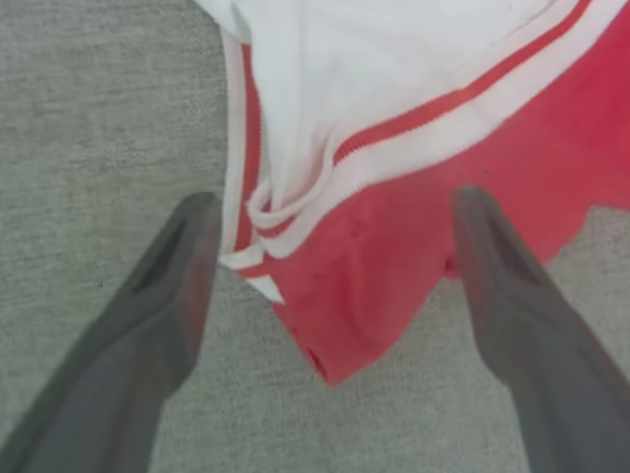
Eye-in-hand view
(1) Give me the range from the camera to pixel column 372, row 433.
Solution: Looks like 16.2 cm.
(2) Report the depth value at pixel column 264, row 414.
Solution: Estimated at 15.6 cm.
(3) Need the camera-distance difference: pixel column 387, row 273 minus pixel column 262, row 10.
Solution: Roughly 2.0 cm farther from the camera.
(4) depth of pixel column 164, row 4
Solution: Looks like 13.9 cm.
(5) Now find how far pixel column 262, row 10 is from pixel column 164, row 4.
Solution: Around 2.9 cm.
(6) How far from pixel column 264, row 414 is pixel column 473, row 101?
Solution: 9.4 cm
